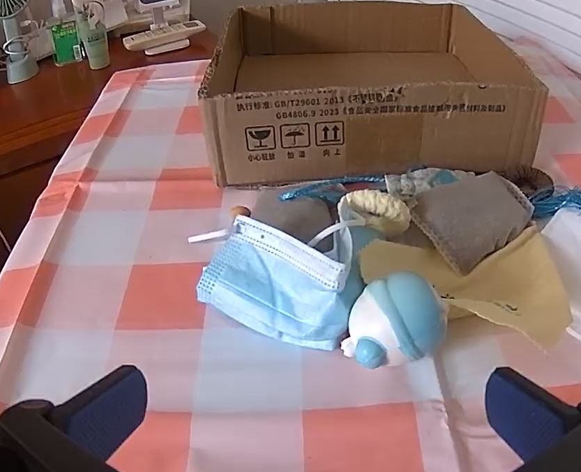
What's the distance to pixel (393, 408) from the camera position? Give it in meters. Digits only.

0.240

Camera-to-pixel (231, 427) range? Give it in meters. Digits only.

0.239

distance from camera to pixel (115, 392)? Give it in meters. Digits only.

0.117

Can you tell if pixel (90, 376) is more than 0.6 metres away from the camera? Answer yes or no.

No.

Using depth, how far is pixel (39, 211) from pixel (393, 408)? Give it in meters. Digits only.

0.309

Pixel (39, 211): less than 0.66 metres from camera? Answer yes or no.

Yes.

